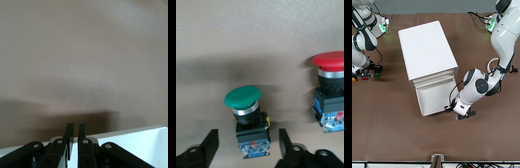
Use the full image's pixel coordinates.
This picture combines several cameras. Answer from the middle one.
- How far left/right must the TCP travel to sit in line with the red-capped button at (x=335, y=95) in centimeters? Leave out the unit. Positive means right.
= +8.2
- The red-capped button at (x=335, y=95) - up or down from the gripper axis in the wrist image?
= up
